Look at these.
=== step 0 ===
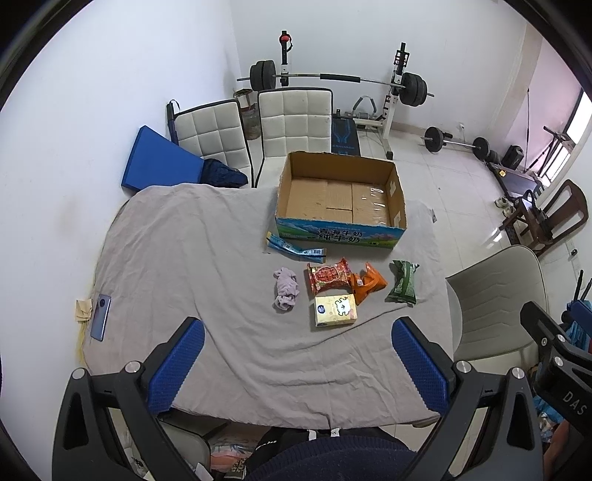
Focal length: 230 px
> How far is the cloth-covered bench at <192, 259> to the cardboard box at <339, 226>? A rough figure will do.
Approximately 417 millimetres.
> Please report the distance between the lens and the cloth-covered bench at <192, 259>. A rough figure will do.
The camera is 608 millimetres from the cloth-covered bench at <192, 259>.
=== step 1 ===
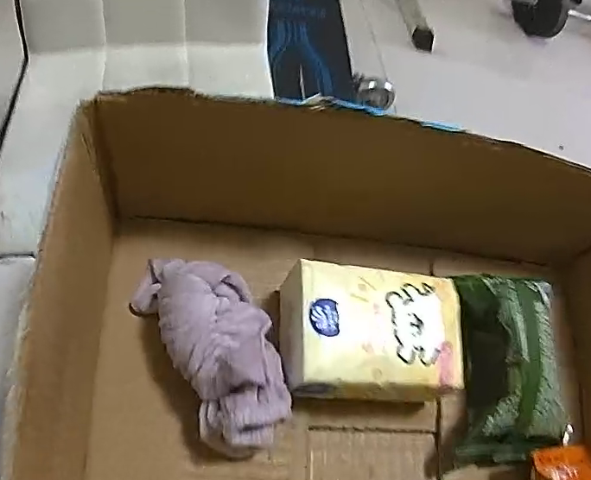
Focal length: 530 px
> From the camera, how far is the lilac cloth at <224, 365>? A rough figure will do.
Somewhere near 228 millimetres.
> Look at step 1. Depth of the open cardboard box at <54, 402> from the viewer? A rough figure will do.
189 millimetres from the camera.
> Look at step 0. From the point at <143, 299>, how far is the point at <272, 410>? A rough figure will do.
Somewhere around 468 millimetres.
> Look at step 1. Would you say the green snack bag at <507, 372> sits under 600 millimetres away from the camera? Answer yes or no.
yes
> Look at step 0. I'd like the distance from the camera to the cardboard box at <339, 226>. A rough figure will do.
Depth: 539 millimetres.
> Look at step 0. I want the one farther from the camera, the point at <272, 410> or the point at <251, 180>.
The point at <251, 180>.
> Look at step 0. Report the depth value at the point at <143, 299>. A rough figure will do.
543 millimetres from the camera.
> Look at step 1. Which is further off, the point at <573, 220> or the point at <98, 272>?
The more distant is the point at <573, 220>.
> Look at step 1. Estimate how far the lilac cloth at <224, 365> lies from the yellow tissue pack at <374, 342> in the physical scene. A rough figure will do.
Best guess: 76 millimetres.
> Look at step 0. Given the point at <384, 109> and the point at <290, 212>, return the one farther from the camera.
The point at <384, 109> lies farther out.
